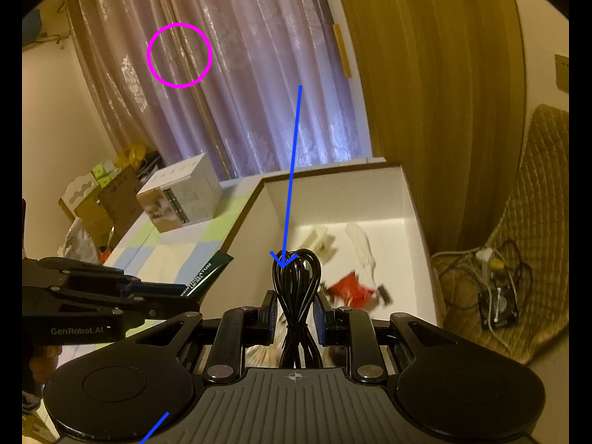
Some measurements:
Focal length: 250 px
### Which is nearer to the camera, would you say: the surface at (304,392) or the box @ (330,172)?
The surface at (304,392)

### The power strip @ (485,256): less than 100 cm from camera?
Yes

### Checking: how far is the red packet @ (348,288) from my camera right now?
33.5 cm

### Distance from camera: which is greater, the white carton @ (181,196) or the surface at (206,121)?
The surface at (206,121)

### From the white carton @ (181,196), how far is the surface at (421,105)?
64.3 cm

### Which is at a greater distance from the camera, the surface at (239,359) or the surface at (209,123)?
The surface at (209,123)

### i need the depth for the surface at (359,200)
43.9 cm

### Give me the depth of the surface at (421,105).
53.0 cm

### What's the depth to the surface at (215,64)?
121.6 cm

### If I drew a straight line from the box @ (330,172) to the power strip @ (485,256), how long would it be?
54.2 cm

